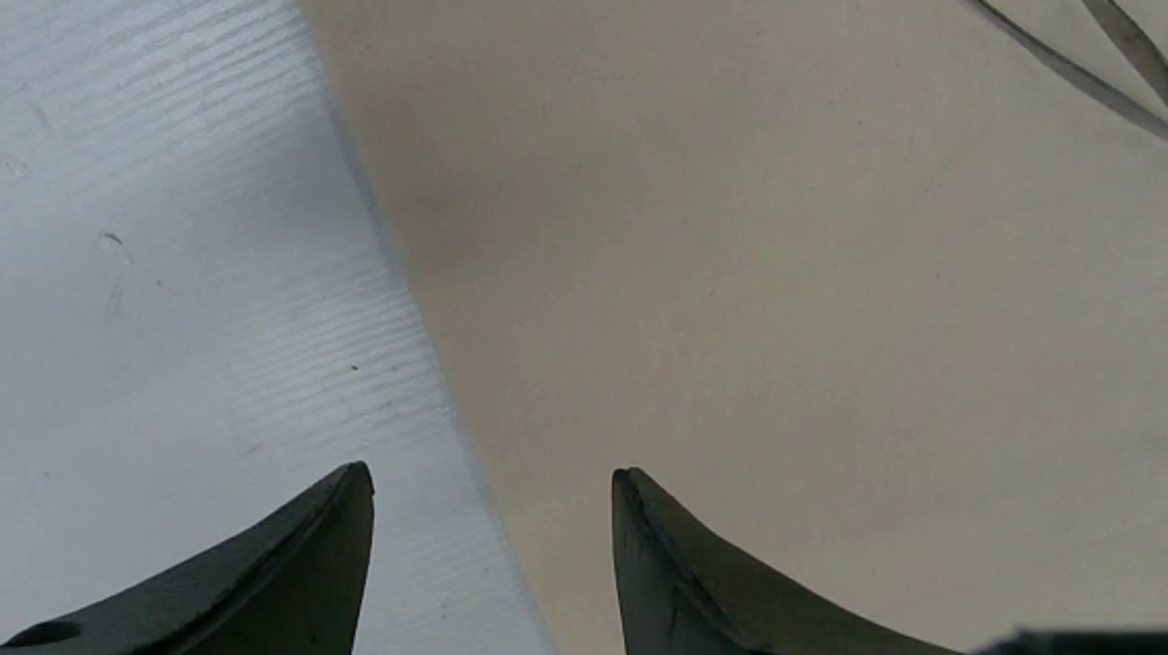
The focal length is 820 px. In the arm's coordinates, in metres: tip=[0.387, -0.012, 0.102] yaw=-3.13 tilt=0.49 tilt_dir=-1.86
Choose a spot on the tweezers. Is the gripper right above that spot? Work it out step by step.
Tweezers: pixel (1119, 27)
Going straight down, the gripper lands at: (459, 326)
Gap right in the image ≈ 0.182 m
Gap up in the image ≈ 0.077 m
Image right, in the arm's axes = (cos(yaw), sin(yaw)) = (cos(-3.13), sin(-3.13)) = (-1.000, -0.012)
Image up, in the arm's axes = (-sin(yaw), cos(yaw)) = (0.012, -1.000)
Move = gap right × image right + gap up × image up = 0.182 × (-1.000, -0.012) + 0.077 × (0.012, -1.000) = (-0.181, -0.079) m
Target = tip + move = (0.387, -0.012) + (-0.181, -0.079) = (0.206, -0.091) m
Distance to move = √((-0.181)² + (-0.079)²) = 0.197 m
Lined up (within 0.02 m)? 0.197 ≥ 0.02, so no
